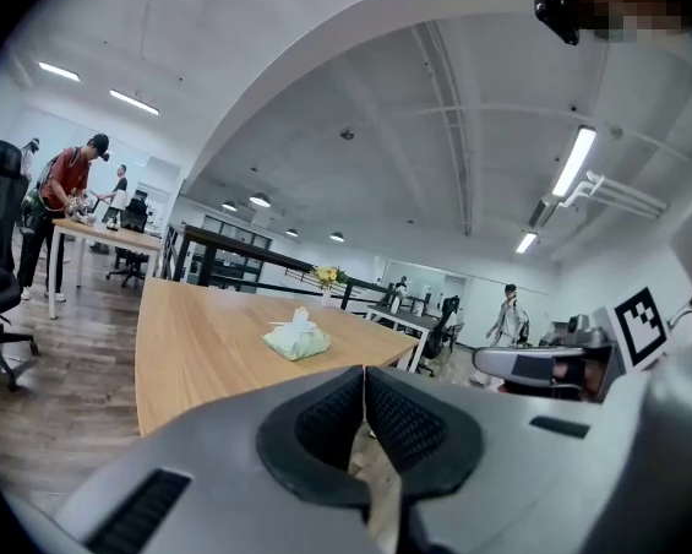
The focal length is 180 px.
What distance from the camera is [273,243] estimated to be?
6.336 meters

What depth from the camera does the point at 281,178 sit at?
15.447 ft

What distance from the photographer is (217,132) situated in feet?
5.427

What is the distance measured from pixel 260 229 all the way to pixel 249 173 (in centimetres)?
194.9

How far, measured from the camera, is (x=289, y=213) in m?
6.469

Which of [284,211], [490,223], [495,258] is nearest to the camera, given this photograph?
[490,223]

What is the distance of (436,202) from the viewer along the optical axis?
4.022 metres

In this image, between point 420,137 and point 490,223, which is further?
point 490,223

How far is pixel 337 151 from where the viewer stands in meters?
3.312

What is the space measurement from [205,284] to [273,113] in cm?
341.9

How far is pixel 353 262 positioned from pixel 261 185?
12.281 feet

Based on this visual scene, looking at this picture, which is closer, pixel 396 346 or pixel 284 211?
pixel 396 346

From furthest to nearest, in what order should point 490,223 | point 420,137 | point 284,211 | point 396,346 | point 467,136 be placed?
1. point 284,211
2. point 490,223
3. point 420,137
4. point 467,136
5. point 396,346

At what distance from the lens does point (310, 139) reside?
3.128 metres

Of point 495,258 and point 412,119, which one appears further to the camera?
point 495,258

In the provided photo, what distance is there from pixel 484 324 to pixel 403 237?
3550 mm

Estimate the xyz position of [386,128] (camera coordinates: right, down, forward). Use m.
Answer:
(0.605, -2.391, 2.459)

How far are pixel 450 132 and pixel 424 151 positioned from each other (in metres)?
0.704

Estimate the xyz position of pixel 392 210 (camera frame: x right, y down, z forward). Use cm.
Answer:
(130.0, -190.1, 498.1)

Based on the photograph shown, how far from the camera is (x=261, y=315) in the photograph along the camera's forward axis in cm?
70.4

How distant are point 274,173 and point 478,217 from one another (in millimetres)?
5389

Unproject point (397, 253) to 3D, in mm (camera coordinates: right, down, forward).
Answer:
(1538, -722, 5411)

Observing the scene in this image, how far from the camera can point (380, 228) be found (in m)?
5.652
